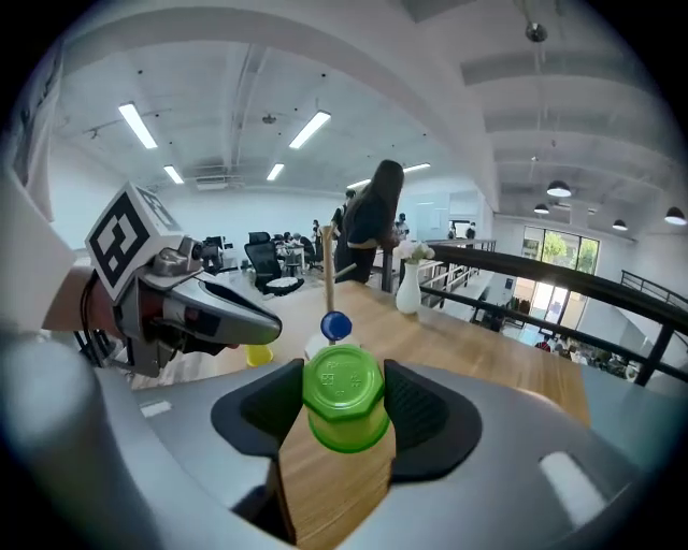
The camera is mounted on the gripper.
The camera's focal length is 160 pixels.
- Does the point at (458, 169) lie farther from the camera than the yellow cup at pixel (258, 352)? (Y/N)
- Y
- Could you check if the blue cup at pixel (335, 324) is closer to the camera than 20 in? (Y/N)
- Y
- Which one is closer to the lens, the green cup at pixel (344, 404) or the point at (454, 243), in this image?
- the green cup at pixel (344, 404)
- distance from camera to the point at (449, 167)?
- ~148.4 in
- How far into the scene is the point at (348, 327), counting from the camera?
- ~13.0 in
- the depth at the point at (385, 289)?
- ~43.1 in
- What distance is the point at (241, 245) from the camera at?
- ~181.0 in
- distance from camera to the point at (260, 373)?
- ~2.6 in
